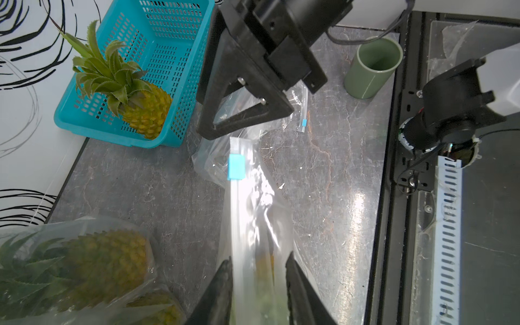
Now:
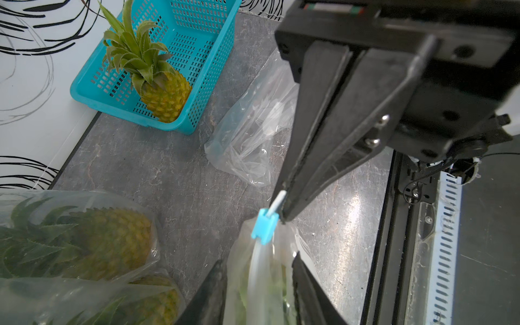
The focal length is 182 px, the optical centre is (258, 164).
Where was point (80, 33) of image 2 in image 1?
[59, 59]
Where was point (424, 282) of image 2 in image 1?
[428, 274]
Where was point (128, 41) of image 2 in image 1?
[96, 65]
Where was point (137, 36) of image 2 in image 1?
[106, 59]
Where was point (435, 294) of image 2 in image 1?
[440, 286]
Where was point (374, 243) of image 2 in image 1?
[373, 238]
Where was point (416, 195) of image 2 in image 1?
[413, 184]
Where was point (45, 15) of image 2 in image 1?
[21, 47]
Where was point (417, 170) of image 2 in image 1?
[412, 158]
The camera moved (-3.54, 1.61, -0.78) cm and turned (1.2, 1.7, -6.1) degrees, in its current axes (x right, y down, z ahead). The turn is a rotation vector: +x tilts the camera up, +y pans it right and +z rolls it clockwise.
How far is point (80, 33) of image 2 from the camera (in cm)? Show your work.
Same point in image 1: (59, 59)
Lens distortion: small, but non-square pixels can throw off triangulation
Depth ≈ 42.0 cm
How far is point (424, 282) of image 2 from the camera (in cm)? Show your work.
Same point in image 1: (428, 274)
Lens distortion: small, but non-square pixels can throw off triangulation
Depth ≈ 32.3 cm
